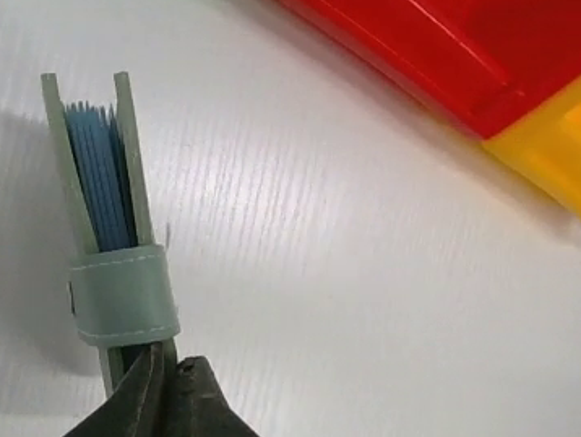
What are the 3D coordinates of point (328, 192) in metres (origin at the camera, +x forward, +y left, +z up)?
(0.281, -0.016, 0.011)

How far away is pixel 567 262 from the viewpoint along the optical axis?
0.372 meters

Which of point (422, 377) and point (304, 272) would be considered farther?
point (422, 377)

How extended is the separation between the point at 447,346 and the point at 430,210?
0.071 m

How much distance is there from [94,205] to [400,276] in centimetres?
19.6

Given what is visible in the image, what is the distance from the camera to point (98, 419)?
0.094 metres

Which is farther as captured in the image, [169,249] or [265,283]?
[265,283]

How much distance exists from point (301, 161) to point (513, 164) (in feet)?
0.321

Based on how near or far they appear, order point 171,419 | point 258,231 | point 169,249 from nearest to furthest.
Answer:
1. point 171,419
2. point 169,249
3. point 258,231

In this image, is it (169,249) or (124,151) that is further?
(169,249)

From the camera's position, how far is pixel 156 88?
236 millimetres

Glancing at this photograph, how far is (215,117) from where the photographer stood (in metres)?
0.250

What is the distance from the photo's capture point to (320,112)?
0.905 feet

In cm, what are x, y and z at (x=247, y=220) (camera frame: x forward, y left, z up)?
(26.0, 1.8, -0.1)

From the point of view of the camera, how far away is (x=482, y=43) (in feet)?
0.957

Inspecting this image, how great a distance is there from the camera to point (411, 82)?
262 millimetres

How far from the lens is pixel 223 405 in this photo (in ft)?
0.340

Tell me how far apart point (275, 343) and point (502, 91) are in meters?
0.136

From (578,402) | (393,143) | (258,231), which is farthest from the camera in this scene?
(578,402)

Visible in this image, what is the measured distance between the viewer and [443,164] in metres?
0.316

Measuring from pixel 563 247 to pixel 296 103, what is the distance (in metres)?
0.189

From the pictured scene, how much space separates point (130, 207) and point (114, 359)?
35 mm

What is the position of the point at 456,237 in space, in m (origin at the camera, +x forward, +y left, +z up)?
(0.324, -0.080, -0.010)
